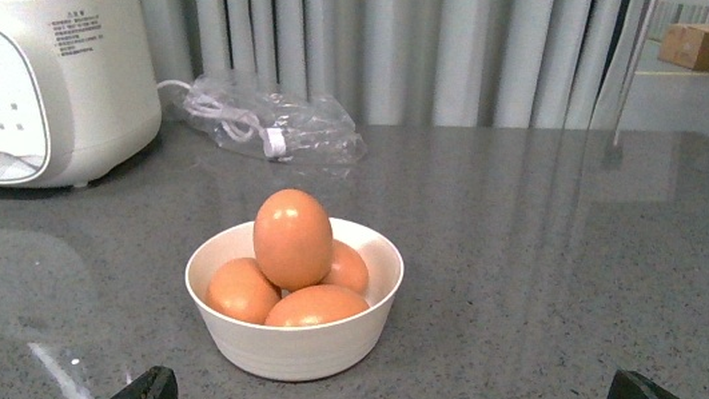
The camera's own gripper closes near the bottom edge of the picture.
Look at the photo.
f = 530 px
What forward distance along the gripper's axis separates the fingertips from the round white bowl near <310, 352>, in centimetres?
approx. 12.8cm
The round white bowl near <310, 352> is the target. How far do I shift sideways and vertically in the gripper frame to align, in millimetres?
23mm left; 98mm down
